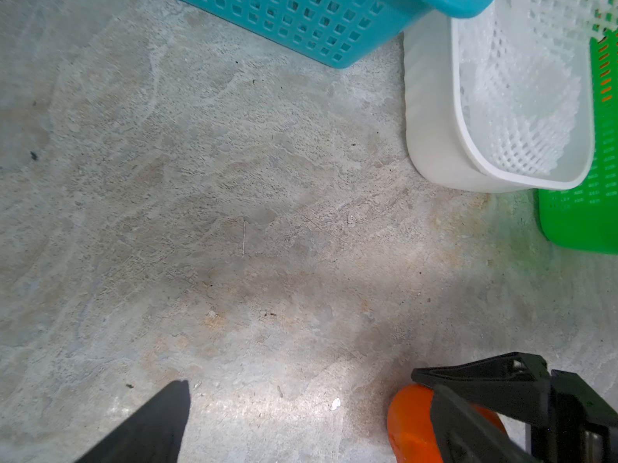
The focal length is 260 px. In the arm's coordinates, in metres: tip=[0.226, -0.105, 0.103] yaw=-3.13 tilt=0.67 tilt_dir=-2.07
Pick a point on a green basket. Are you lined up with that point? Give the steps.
Green basket: pixel (601, 217)
Where the gripper would land if lowered straight down: (264, 332)
Offset right in the picture ≈ 0.291 m
Offset up in the picture ≈ 0.086 m
Picture right, in the arm's axes = (cos(yaw), sin(yaw)) = (cos(-3.13), sin(-3.13)) = (-1.000, -0.012)
Picture up, in the arm's axes = (-sin(yaw), cos(yaw)) = (0.012, -1.000)
Move = offset right * picture right + offset up * picture up = 0.291 * (-1.000, -0.012) + 0.086 * (0.012, -1.000) = (-0.290, -0.089) m
Goal = tip + move = (0.226, -0.105) + (-0.290, -0.089) = (-0.064, -0.194) m
Length of the move = sqrt((-0.290)^2 + (-0.089)^2) = 0.303 m
Lined up (within 0.02 m)? 0.303 >= 0.02, so no
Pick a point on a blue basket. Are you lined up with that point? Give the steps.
Blue basket: pixel (333, 29)
Where the gripper would land if lowered straight down: (264, 332)
Offset right in the picture ≈ 0.031 m
Offset up in the picture ≈ 0.185 m
Picture right, in the arm's axes = (cos(yaw), sin(yaw)) = (cos(-3.13), sin(-3.13)) = (-1.000, -0.012)
Picture up, in the arm's axes = (-sin(yaw), cos(yaw)) = (0.012, -1.000)
Move = offset right * picture right + offset up * picture up = 0.031 * (-1.000, -0.012) + 0.185 * (0.012, -1.000) = (-0.029, -0.185) m
Goal = tip + move = (0.226, -0.105) + (-0.029, -0.185) = (0.197, -0.290) m
Length of the move = sqrt((-0.029)^2 + (-0.185)^2) = 0.187 m
Lined up (within 0.02 m)? 0.187 >= 0.02, so no
